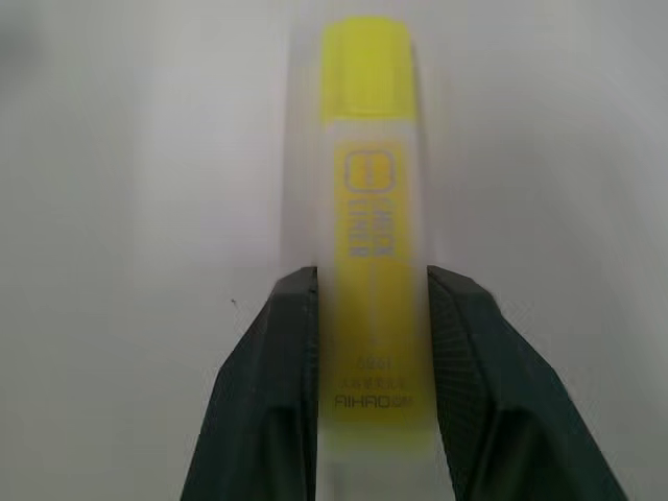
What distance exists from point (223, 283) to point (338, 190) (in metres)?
0.037

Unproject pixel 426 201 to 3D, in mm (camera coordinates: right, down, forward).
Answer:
(24, -12, 103)

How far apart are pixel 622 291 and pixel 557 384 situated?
0.058m

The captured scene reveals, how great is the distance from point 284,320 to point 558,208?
3.22 inches

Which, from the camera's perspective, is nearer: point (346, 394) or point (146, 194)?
point (346, 394)

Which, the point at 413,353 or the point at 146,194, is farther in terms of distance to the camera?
the point at 146,194

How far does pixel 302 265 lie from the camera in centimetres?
10.3

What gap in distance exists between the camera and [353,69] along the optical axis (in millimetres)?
103

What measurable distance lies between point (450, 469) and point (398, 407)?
0.045ft

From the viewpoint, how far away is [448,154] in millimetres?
110

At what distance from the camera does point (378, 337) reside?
8.3cm

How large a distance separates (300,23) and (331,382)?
0.358 feet

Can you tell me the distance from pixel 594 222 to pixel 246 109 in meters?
0.100

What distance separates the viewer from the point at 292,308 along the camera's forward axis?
0.232 ft

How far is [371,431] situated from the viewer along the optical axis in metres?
0.080

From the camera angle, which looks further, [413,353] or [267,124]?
[267,124]

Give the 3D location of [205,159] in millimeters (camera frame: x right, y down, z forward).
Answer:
(-35, -25, 115)

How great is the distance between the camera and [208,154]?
11.5cm

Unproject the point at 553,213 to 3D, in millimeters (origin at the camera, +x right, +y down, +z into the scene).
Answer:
(59, -10, 107)

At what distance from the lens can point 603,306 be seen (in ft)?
0.330

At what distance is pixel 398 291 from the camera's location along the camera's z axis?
0.085 meters
